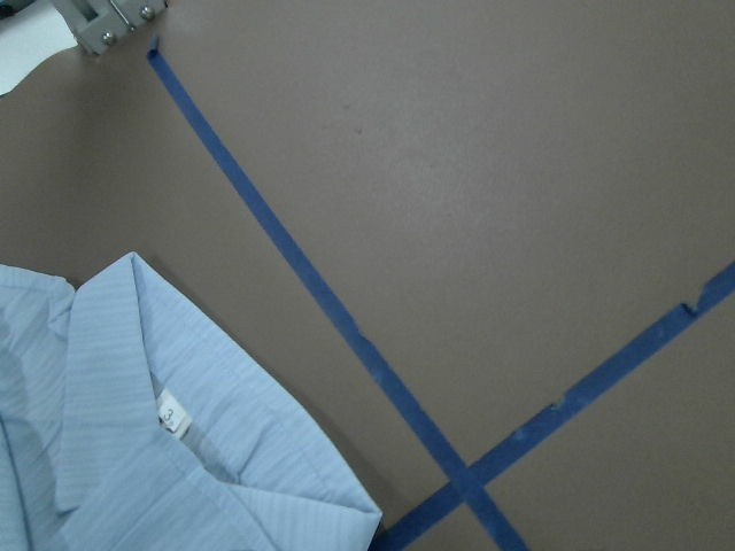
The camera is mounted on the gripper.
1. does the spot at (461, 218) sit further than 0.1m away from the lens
yes
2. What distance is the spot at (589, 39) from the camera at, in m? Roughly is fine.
0.30m
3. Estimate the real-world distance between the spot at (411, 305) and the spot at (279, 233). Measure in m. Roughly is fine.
0.09m
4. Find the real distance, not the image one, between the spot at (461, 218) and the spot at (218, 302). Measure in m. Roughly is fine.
0.14m
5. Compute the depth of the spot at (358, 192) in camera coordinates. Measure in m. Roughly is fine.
0.30m
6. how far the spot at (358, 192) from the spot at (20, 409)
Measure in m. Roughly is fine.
0.22m
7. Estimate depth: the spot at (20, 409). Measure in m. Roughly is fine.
0.29m
